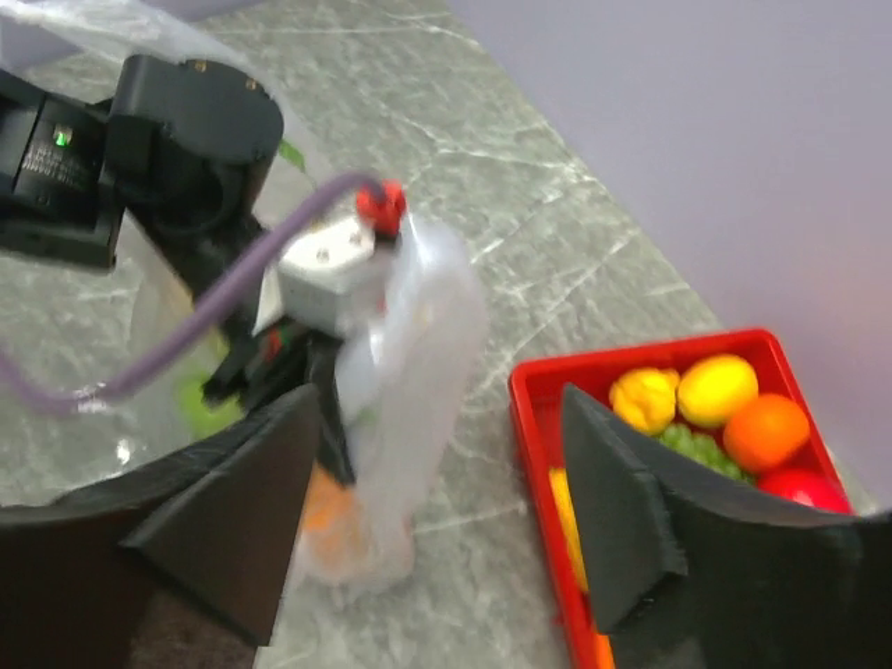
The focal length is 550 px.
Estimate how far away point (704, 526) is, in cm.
6.3
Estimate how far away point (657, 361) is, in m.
0.541
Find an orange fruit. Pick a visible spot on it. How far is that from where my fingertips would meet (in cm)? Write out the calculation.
Where the fingertips would meet: pixel (436, 400), depth ≈ 14.9 cm
Orange fruit: pixel (767, 432), depth ≈ 49.5 cm
Forward = object depth − fingertip depth = 49.5 − 14.9 = 34.6 cm
Right of the fingertips ≈ 28.9 cm
Down from the fingertips ≈ 7.3 cm
Distance = √(forward² + right² + down²) = √(34.6² + 28.9² + 7.3²) = 45.7 cm
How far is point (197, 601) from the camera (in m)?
0.082
